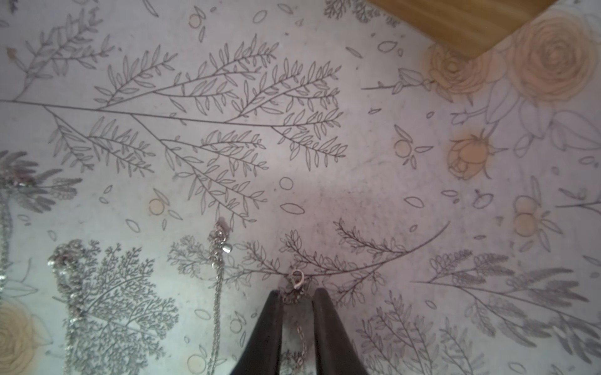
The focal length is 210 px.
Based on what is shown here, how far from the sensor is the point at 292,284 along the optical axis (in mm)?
101

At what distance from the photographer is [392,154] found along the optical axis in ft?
0.333

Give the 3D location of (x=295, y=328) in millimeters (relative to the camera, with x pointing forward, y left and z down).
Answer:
(103, 0, 66)

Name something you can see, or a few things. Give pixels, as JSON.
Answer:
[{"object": "necklace chain", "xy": [296, 279]}]

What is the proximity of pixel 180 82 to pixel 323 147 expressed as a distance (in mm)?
70

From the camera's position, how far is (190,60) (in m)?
0.094

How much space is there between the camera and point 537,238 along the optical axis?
0.104 m

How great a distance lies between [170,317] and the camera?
98mm

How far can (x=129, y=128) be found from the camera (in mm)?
93

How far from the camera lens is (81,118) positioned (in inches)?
3.62

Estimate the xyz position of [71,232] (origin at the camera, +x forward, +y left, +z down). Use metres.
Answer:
(0.094, 0.100, 0.021)

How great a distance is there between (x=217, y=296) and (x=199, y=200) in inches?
1.70

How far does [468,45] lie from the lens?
0.092m

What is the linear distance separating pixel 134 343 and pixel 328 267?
0.096 m

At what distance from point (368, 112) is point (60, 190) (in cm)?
14.2
